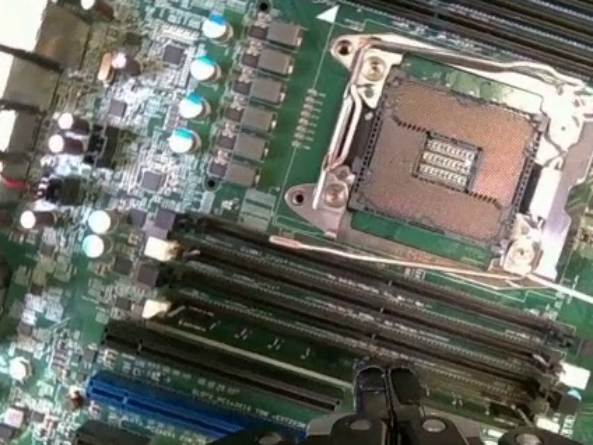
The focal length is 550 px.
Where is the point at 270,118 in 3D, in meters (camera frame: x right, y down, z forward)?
(-0.009, -0.036, 0.194)

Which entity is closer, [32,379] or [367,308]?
[367,308]

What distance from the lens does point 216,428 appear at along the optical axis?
0.658 ft

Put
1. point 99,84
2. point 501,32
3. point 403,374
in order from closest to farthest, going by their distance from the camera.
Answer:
point 403,374 < point 501,32 < point 99,84

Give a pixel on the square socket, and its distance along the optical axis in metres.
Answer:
(444, 161), 0.193 metres

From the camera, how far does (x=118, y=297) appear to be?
210mm

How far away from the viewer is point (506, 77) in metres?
0.189

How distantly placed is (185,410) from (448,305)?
102 mm

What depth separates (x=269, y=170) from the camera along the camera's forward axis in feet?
0.659

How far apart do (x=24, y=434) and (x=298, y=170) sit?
5.72 inches

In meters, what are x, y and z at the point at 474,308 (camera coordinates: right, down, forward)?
(0.064, 0.031, 0.192)

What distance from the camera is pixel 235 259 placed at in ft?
0.655

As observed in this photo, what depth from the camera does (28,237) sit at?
0.212 metres

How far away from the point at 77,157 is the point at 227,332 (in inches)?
3.32

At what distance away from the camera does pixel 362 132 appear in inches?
7.70

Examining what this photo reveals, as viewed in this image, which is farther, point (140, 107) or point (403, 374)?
point (140, 107)

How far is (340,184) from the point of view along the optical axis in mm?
192

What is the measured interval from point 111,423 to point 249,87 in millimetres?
136
